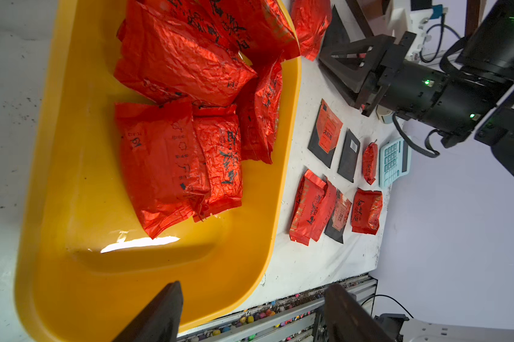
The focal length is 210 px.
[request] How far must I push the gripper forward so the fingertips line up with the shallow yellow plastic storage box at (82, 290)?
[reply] 3.0 cm
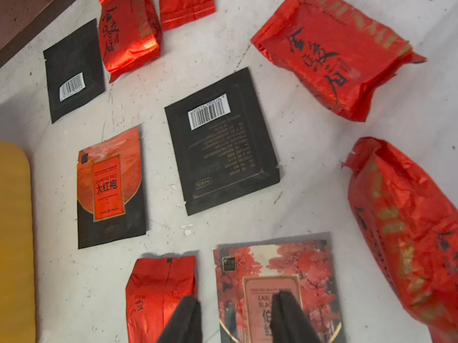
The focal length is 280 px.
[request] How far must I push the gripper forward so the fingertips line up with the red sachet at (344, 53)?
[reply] 11.4 cm
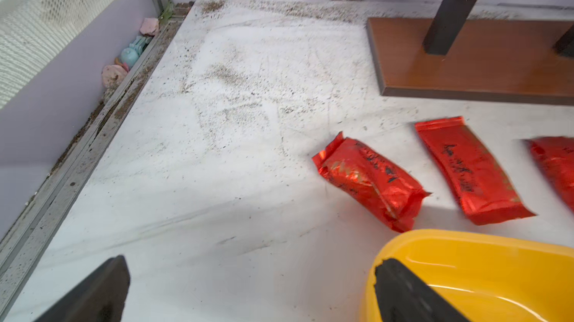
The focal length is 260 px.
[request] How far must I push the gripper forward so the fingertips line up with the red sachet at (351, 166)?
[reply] 13.1 cm
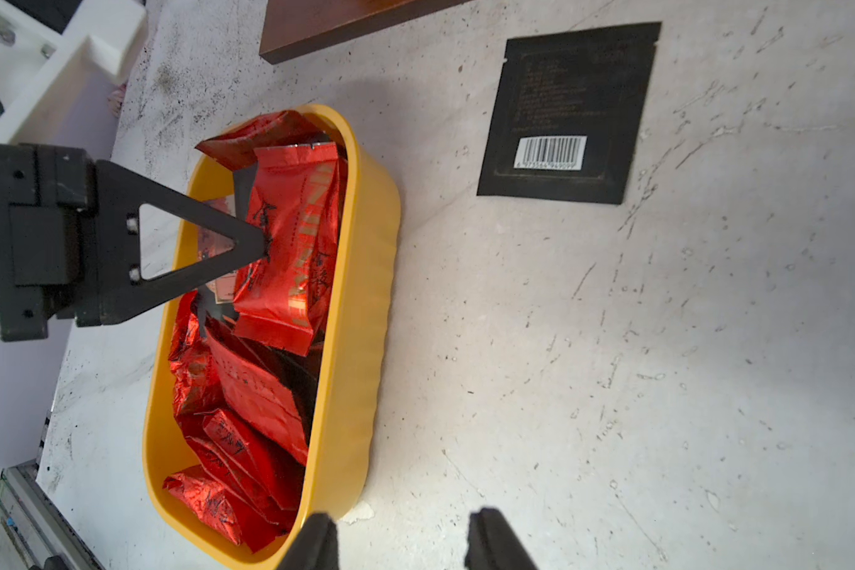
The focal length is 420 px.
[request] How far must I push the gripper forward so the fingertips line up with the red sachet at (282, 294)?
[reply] 13.2 cm
